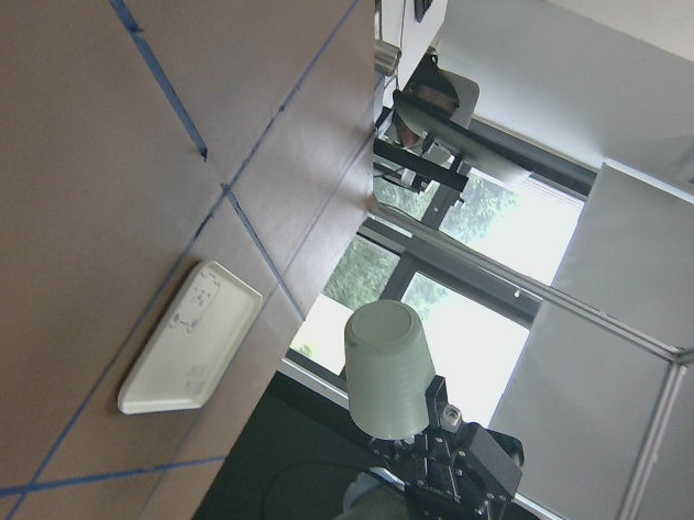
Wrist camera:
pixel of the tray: (187, 352)
